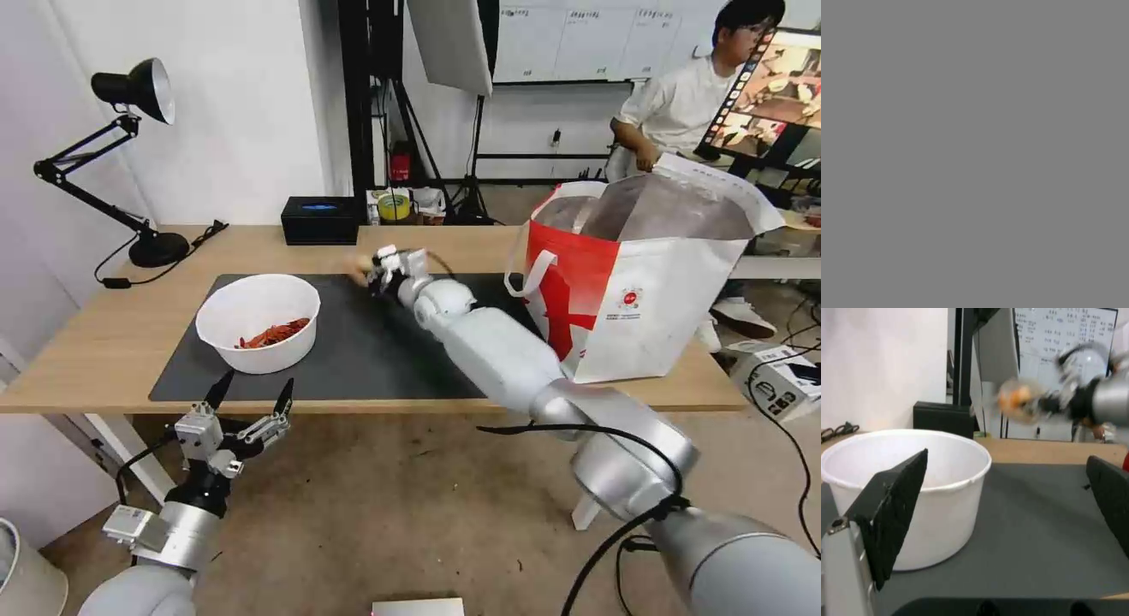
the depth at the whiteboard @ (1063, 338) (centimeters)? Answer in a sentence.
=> The camera sees the whiteboard @ (1063, 338) at a depth of 280.7 cm.
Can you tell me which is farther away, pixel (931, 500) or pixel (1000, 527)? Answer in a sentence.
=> Of the two, pixel (931, 500) and pixel (1000, 527), the farther is pixel (1000, 527).
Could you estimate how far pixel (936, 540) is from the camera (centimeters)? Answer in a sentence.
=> Measured from the camera, pixel (936, 540) is 26.8 cm away.
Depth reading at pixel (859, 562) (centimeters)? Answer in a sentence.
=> The scene depth at pixel (859, 562) is 7.0 cm.
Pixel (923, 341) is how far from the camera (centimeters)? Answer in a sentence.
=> Pixel (923, 341) lies at roughly 76.5 cm from the camera.
